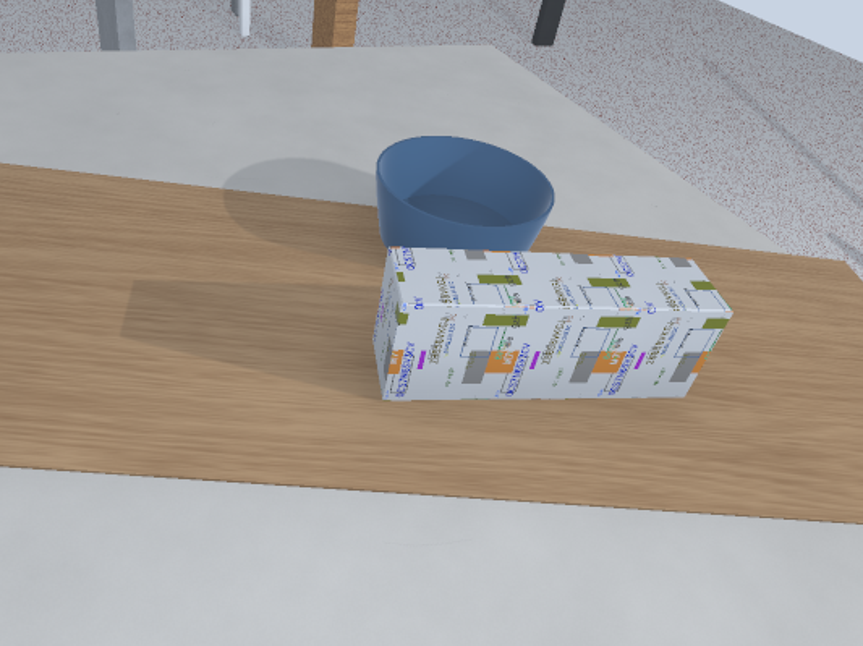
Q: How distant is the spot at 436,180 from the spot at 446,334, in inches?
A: 7.6 inches
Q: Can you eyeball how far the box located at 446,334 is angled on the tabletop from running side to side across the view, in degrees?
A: 10 deg
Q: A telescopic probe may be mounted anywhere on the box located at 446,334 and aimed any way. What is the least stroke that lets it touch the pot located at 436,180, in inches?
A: 1.7 inches
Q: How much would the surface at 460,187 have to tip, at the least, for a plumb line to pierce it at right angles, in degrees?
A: 78 deg
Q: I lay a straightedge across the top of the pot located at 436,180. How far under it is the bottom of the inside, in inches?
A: 1.6 inches
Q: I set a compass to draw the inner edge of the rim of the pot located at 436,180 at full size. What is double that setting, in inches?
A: 4.2 inches
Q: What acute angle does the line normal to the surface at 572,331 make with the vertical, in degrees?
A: 90 deg
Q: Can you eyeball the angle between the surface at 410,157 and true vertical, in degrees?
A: 9 deg
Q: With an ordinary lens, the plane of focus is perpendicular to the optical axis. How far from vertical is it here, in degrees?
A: 40 deg
